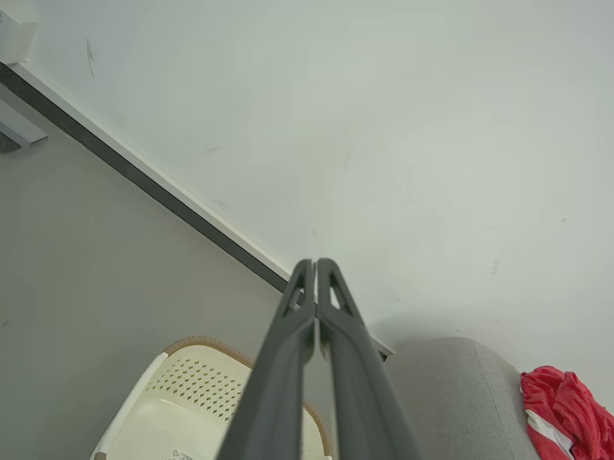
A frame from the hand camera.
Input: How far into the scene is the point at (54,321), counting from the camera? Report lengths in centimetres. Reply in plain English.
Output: 43.3 centimetres or so.
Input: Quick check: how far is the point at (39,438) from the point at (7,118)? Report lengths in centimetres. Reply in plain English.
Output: The distance is about 48.3 centimetres.
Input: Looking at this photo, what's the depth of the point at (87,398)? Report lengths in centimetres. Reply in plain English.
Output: 40.3 centimetres or so.
